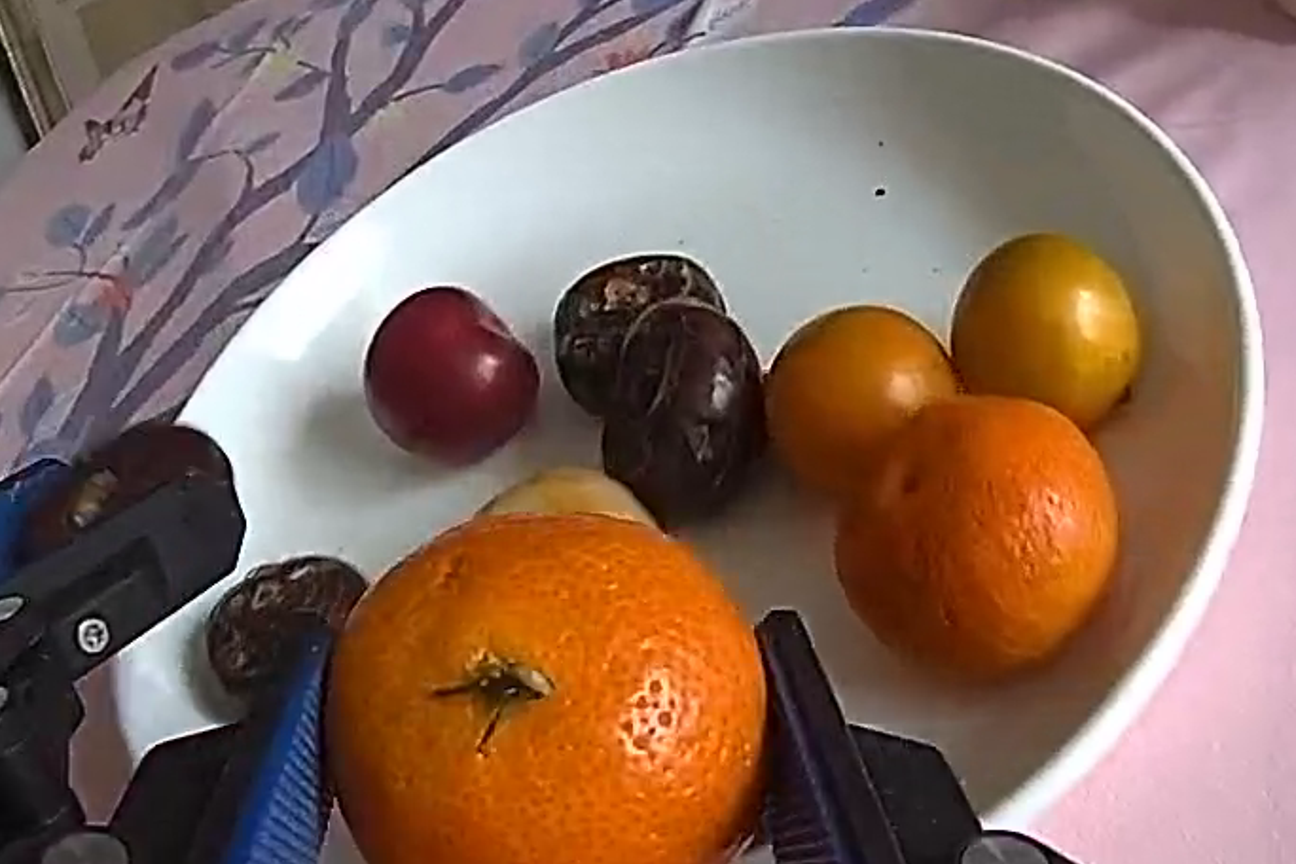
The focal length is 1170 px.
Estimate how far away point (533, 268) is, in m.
0.32
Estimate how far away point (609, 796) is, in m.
0.09
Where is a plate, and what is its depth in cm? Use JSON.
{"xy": [810, 163], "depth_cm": 30.6}
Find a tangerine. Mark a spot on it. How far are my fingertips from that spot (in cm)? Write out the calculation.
Where the fingertips would meet: pixel (560, 671), depth ~ 12.9 cm
Tangerine: pixel (851, 378), depth ~ 20.6 cm
Forward = object depth - fingertip depth = 20.6 - 12.9 = 7.7 cm
Right of the fingertips ~ 5.3 cm
Down from the fingertips ~ -3.1 cm
Straight-line distance = sqrt(forward**2 + right**2 + down**2) = sqrt(7.7**2 + 5.3**2 + (-3.1)**2) = 9.8 cm
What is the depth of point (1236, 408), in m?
0.17
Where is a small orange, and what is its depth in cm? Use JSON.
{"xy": [978, 540], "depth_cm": 16.4}
